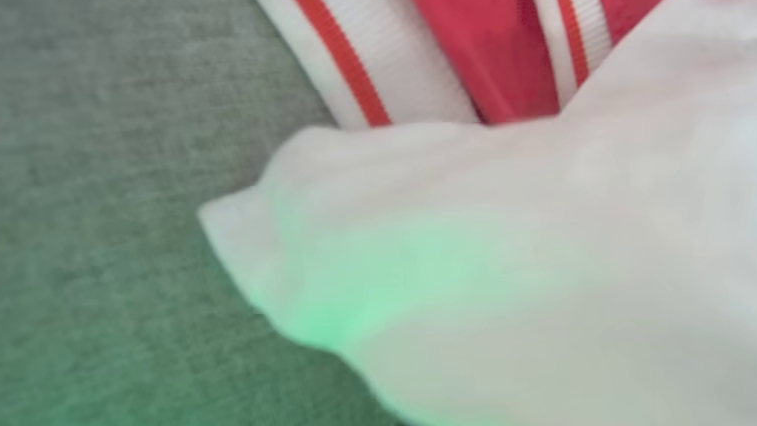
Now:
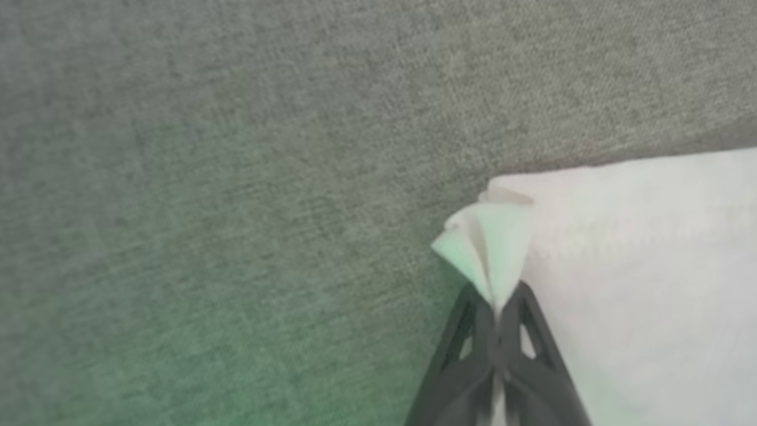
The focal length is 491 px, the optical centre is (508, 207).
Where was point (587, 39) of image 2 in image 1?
out of view
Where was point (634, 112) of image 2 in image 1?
out of view
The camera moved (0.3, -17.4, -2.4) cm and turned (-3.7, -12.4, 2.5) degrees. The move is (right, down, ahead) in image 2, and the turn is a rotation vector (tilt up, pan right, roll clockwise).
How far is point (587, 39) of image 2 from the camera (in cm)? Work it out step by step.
Match in image 1: out of view, so can't triangulate
Depth by eye ≈ 12.0 cm
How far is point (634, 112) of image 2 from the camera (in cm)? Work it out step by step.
Match in image 1: out of view, so can't triangulate
Depth by eye ≈ 12.2 cm
